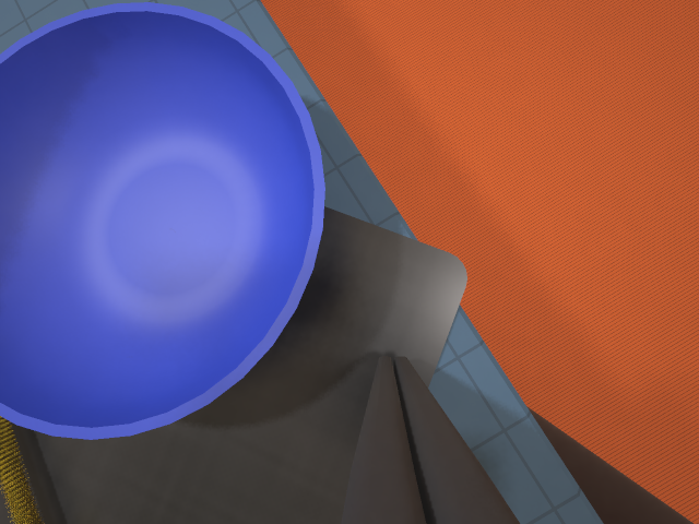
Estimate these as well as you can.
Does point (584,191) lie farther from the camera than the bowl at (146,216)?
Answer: yes
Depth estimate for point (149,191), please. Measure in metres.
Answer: 0.129 metres
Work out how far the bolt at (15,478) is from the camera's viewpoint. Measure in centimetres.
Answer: 11.6 centimetres
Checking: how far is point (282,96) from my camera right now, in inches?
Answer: 4.0 inches
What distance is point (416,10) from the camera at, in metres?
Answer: 1.146 metres
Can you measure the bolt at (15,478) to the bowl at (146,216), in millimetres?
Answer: 100 millimetres
